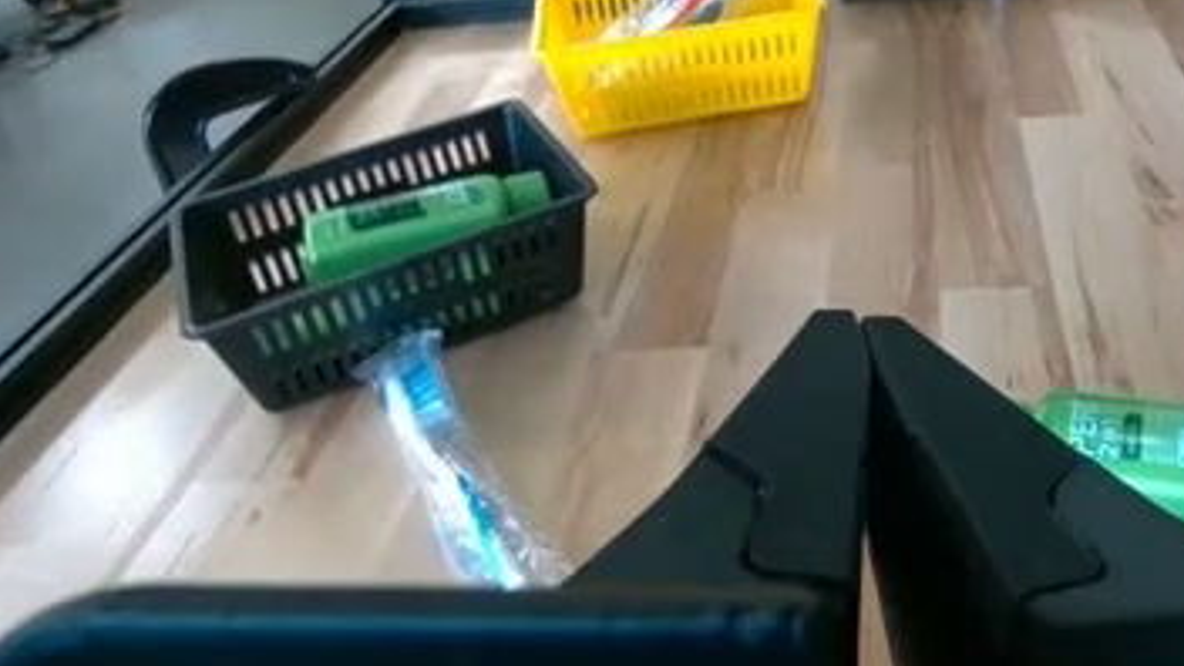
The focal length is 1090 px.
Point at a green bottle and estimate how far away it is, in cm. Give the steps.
Pixel: (364, 237)
Edges: (304, 252), (549, 193)
Span in pixels = sqrt((549 - 304)**2 + (252 - 193)**2) = 252 px
True span ~ 9.9 cm
Depth = focal length * true span / span in pixels = 1090 * 9.9 / 252 = 42.8 cm
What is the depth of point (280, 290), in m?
0.477
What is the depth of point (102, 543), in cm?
36.5
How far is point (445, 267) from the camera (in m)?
0.414
